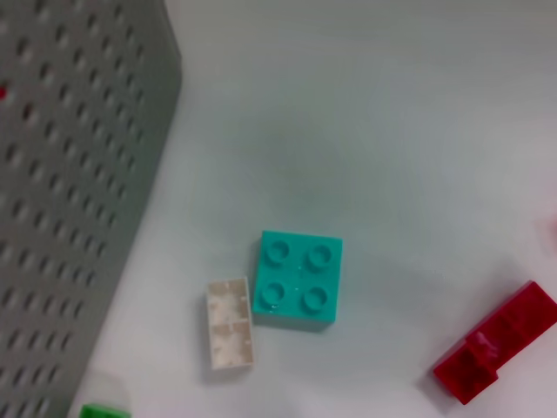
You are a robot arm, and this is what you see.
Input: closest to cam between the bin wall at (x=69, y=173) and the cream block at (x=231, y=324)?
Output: bin wall
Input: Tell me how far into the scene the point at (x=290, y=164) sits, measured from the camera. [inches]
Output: 8.6
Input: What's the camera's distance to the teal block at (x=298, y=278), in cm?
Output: 19.8
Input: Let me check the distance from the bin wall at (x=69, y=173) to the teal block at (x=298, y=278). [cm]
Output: 9.1
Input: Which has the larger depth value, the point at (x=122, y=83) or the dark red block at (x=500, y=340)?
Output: dark red block at (x=500, y=340)
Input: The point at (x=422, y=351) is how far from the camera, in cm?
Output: 19.8
